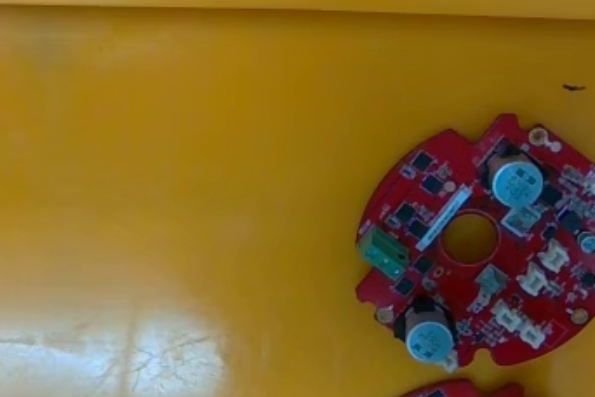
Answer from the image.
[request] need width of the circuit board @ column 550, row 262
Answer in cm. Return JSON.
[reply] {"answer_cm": 8.9}
